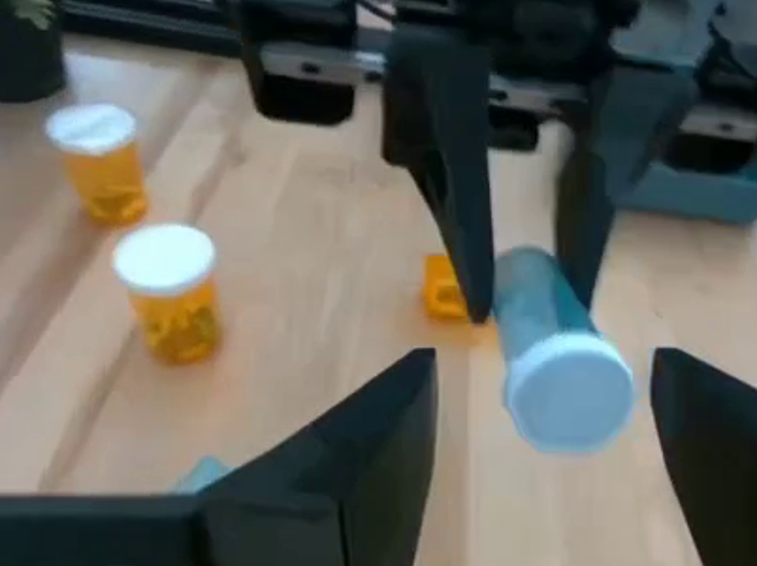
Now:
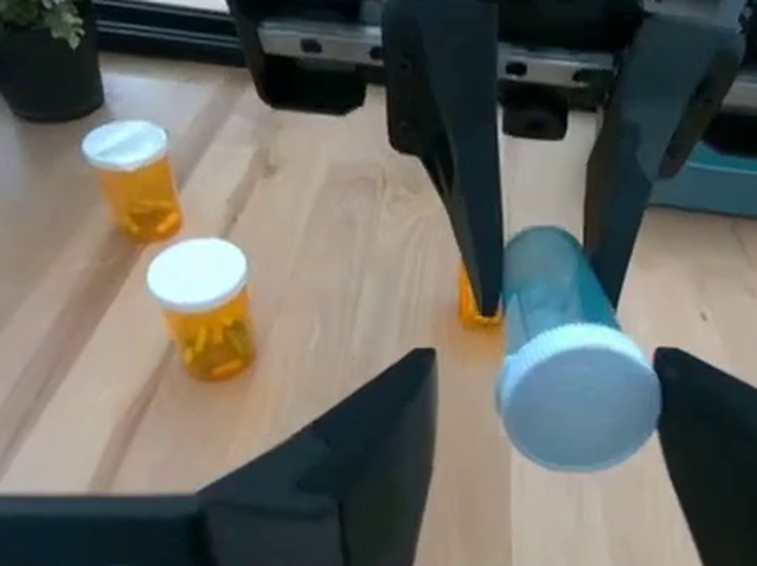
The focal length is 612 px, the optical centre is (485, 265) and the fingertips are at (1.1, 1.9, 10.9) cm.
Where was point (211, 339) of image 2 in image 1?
[177, 324]
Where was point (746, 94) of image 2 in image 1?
[698, 121]
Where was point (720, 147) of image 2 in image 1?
[674, 164]
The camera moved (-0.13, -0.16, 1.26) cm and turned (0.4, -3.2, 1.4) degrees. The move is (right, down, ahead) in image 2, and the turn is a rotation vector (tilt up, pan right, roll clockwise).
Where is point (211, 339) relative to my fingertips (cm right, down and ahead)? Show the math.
Same point in image 1: (177, 324)
Lens distortion: small, but the shift is too small to rely on once the turn is undone
Depth by eye ≈ 30.4 cm
Right of the camera = (x − centre x) × depth ÷ focal length = (211 − 485) × 30.4 ÷ 612 = -13.6 cm
Down from the camera = (y − centre y) × depth ÷ focal length = (339 − 265) × 30.4 ÷ 612 = 3.7 cm
From the fingertips = (right, down, depth) − fingertips = (-13.6, 3.7, 30.4) − (1.1, 1.9, 10.9) = (-14.7, 1.8, 19.5) cm
Between the fingers? no
